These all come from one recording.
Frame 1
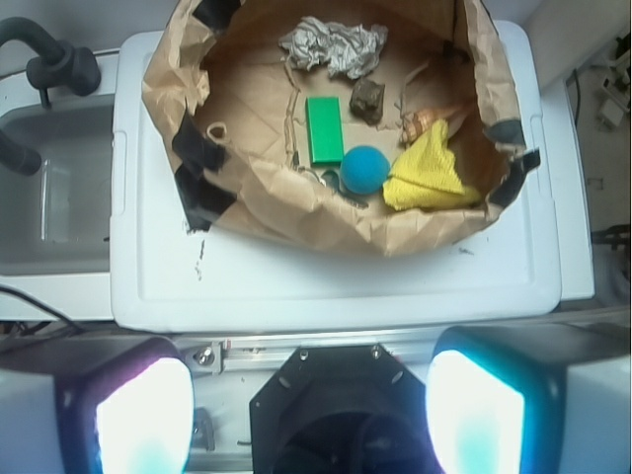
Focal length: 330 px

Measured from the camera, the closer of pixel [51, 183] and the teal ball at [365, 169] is the teal ball at [365, 169].
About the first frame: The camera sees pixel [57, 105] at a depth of 312 millimeters.
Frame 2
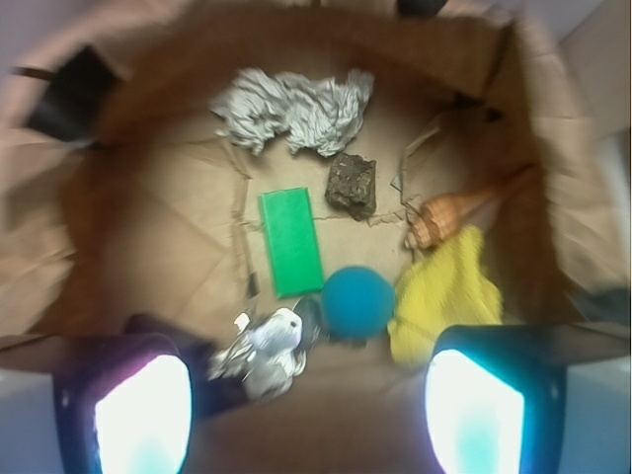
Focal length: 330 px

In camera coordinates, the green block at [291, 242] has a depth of 194 millimeters.
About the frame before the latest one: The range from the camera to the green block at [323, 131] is 289 millimeters.
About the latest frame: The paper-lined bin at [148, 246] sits 204 millimeters from the camera.
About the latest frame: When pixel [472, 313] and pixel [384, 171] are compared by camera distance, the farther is pixel [384, 171].
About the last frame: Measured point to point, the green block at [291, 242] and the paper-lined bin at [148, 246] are 92 millimeters apart.
